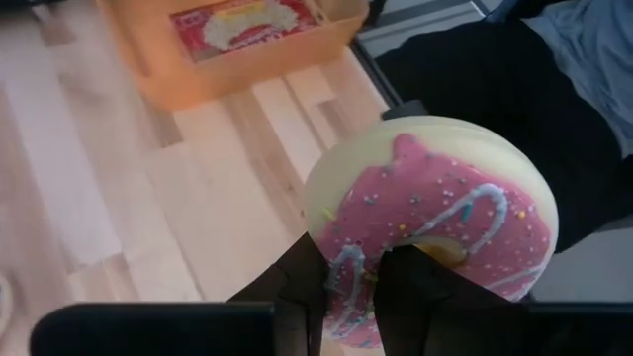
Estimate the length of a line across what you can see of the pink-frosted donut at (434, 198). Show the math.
Real size ≈ 6.1 cm
Edge pixels: (321, 253), (543, 180)
Size in the image = √((543 − 321)² + (253 − 180)²) = 234 px
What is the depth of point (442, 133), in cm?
7.4
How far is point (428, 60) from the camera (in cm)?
68.4
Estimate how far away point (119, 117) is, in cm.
32.6
